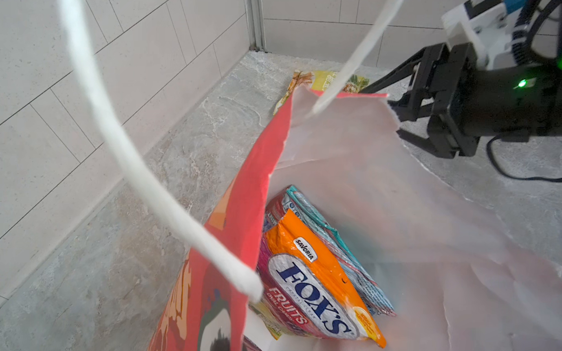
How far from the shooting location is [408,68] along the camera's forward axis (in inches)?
14.01

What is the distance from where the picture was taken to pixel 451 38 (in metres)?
0.32

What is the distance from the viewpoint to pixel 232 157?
0.51m

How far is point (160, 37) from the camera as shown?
0.53m

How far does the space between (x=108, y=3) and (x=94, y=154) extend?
0.25 meters

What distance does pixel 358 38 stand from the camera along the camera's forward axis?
73.9 cm

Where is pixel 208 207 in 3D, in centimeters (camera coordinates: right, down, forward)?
(-12.6, 5.2, 44.3)

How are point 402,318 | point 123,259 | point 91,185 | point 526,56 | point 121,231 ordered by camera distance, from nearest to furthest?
point 526,56 → point 402,318 → point 123,259 → point 121,231 → point 91,185

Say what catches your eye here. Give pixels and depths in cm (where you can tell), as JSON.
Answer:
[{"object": "blue packet", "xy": [333, 233], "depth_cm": 27.3}, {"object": "handle", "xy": [108, 127]}]

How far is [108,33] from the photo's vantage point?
436 millimetres

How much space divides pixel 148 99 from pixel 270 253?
458mm

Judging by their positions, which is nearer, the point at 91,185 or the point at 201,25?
the point at 91,185

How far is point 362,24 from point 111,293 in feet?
2.44

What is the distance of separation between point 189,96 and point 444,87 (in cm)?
52.0

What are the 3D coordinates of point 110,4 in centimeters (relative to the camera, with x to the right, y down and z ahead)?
(-28.9, -27.1, 42.8)

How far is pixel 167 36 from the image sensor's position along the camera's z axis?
54.5 centimetres

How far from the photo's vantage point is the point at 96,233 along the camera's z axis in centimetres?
42.1

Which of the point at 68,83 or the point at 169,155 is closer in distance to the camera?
the point at 68,83
